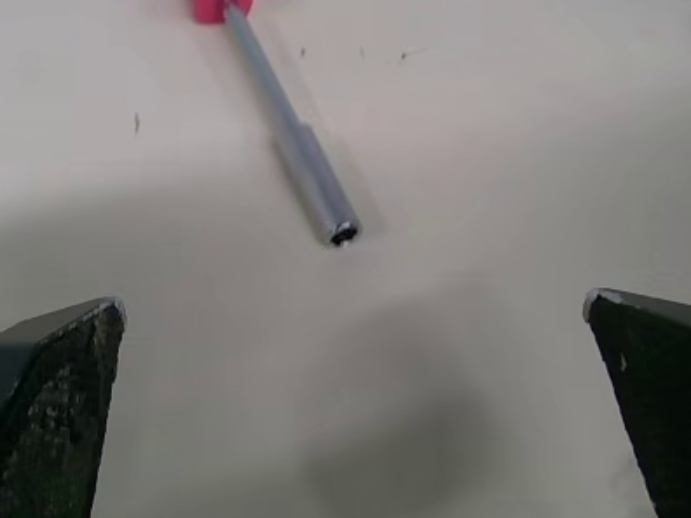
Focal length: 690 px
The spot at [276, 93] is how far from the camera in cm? 15.6
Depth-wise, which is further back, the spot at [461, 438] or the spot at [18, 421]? spot at [461, 438]
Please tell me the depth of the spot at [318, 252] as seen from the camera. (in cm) 13.6
